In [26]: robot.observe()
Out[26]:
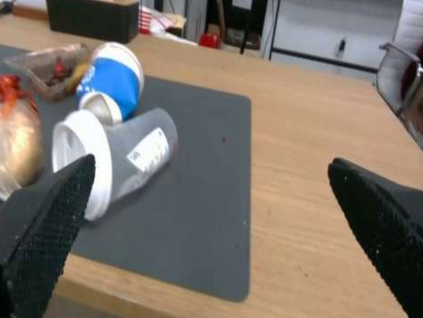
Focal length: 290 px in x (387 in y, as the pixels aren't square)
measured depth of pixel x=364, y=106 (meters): 0.640
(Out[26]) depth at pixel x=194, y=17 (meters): 2.223
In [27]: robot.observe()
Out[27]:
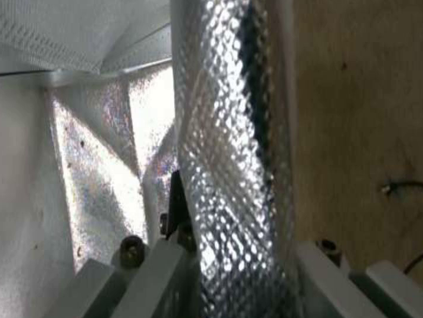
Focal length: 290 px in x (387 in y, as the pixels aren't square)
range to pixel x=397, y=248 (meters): 0.640
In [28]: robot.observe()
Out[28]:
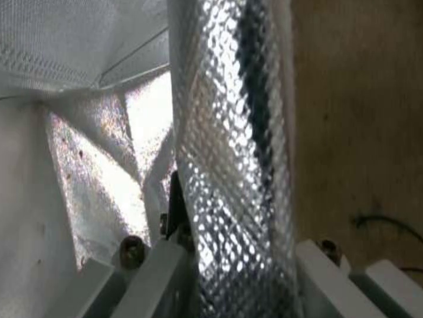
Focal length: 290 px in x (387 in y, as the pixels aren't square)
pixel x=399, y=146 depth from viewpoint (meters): 0.880
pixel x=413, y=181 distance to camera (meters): 0.857
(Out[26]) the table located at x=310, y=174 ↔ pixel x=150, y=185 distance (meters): 0.228
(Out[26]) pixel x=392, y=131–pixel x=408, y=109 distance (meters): 1.290
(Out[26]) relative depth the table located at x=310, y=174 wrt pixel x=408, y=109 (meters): -1.196
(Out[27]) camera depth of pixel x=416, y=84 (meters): 0.743
